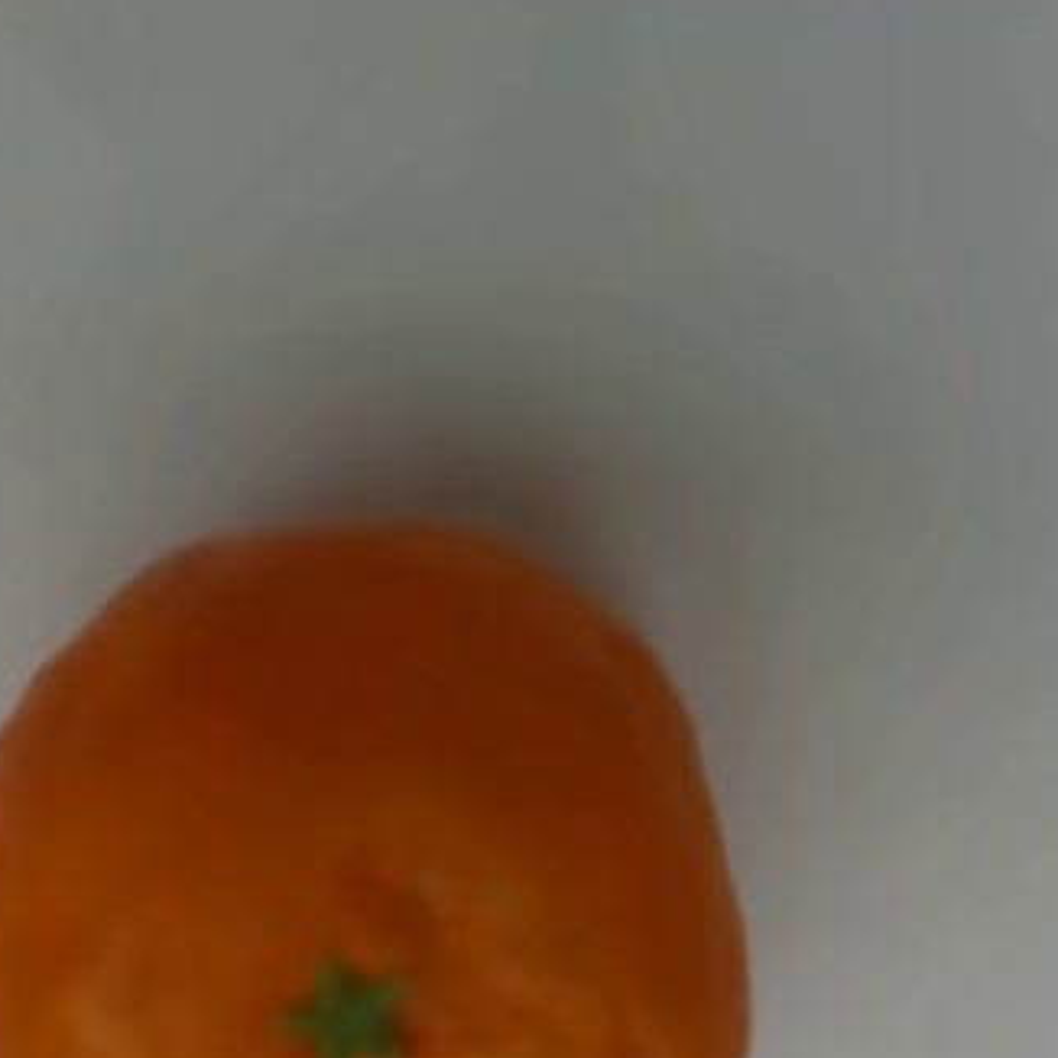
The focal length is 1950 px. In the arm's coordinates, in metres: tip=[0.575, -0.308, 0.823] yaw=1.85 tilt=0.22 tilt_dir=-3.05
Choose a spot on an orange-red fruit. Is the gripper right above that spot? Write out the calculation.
Orange-red fruit: at (371, 751)
Going straight down, the gripper lands at: (441, 649)
Offset right in the picture: about -0.006 m
Offset up in the picture: about -0.007 m
Picture right, in the arm's axes = (cos(yaw), sin(yaw)) = (cos(1.85), sin(1.85)) = (-0.276, 0.961)
Picture up, in the arm's axes = (-sin(yaw), cos(yaw)) = (-0.961, -0.276)
Move = offset right * picture right + offset up * picture up = -0.006 * (-0.276, 0.961) + (-0.007) * (-0.961, -0.276) = (0.008, -0.004) m
Target = tip + move = (0.575, -0.308) + (0.008, -0.004) = (0.583, -0.312) m
Distance to move = sqrt(0.008^2 + (-0.004)^2) = 0.009 m
Lined up (within 0.02 m)? 0.009 < 0.02, so yes
